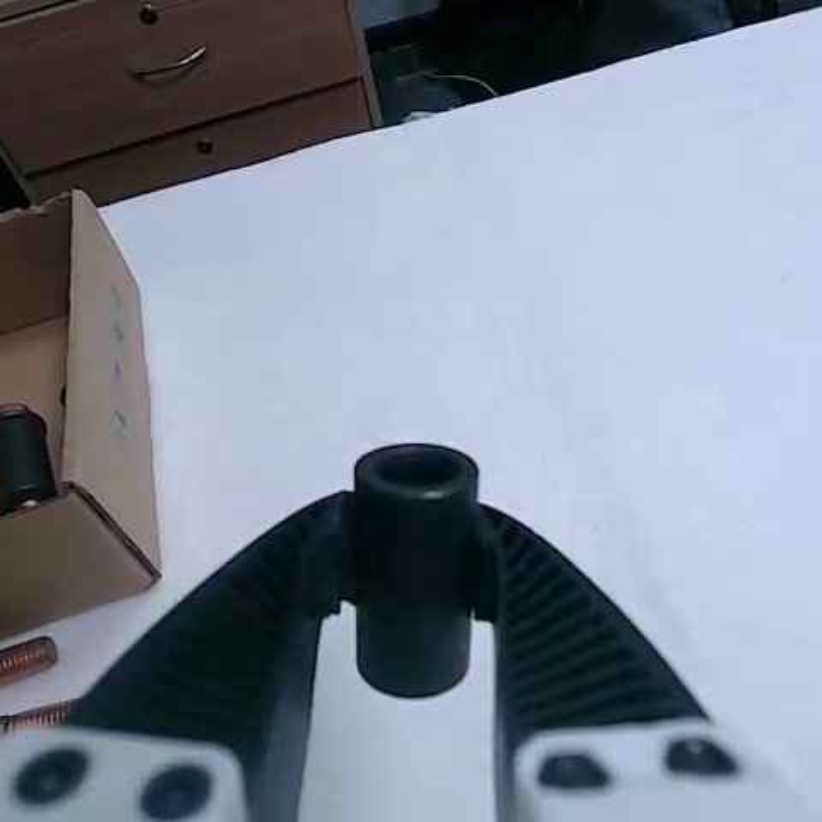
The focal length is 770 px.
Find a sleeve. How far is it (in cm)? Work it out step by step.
Position in the image: (416, 591)
Opposite edges: (415, 698), (424, 444)
Apparent span = √((424 - 415)² + (698 - 444)²) = 254 px
Physical span ≈ 4.2 cm
Distance = focal length · physical span / apparent span = 770 · 4.2 / 254 = 12.7 cm
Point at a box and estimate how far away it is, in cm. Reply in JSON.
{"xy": [91, 367], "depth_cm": 22.3}
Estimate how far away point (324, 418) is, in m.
0.255
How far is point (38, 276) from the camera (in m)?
0.296
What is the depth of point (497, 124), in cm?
34.2
